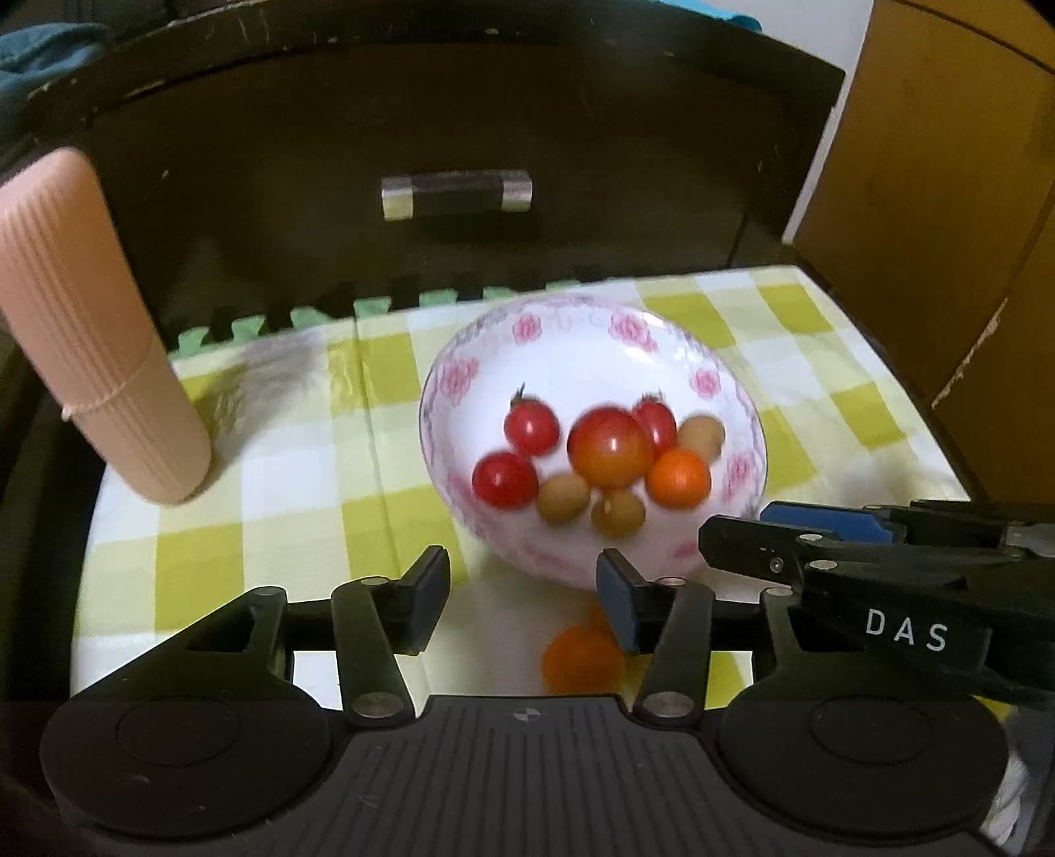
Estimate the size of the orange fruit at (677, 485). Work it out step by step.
Actual size ≈ 3.0 cm
Edge pixels: (663, 507), (697, 455)
Size in the image = √((697 − 663)² + (507 − 455)²) = 62 px
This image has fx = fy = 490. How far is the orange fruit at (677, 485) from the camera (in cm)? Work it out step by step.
Distance from the camera = focal length × actual size ÷ size in the image = 490 × 3.0 ÷ 62 = 23.7 cm
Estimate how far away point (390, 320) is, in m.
0.308
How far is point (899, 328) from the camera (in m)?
0.622
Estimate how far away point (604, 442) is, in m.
0.224
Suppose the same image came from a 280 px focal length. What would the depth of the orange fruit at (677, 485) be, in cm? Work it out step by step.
Distance from the camera = focal length × actual size ÷ size in the image = 280 × 3.0 ÷ 62 = 13.5 cm
